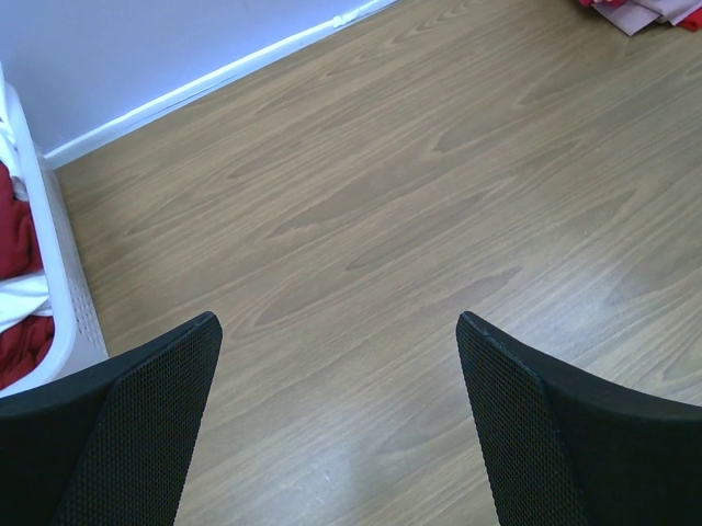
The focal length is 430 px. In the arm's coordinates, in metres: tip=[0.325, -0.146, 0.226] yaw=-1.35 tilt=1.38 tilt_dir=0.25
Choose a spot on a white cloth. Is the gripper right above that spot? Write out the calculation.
White cloth: pixel (25, 293)
Spot straight below the gripper: (383, 422)
Gap right in the image ~ -0.299 m
Gap up in the image ~ 0.102 m
Image right, in the arm's axes = (cos(yaw), sin(yaw)) = (cos(-1.35), sin(-1.35)) = (0.219, -0.976)
Image up, in the arm's axes = (-sin(yaw), cos(yaw)) = (0.976, 0.219)
Move = gap right * image right + gap up * image up = -0.299 * (0.219, -0.976) + 0.102 * (0.976, 0.219) = (0.034, 0.314) m
New position = tip + move = (0.325, -0.146) + (0.034, 0.314) = (0.359, 0.168) m
Distance to move = sqrt(0.034**2 + 0.314**2) = 0.316 m
Lined up (within 0.02 m)? 0.316 >= 0.02, so no
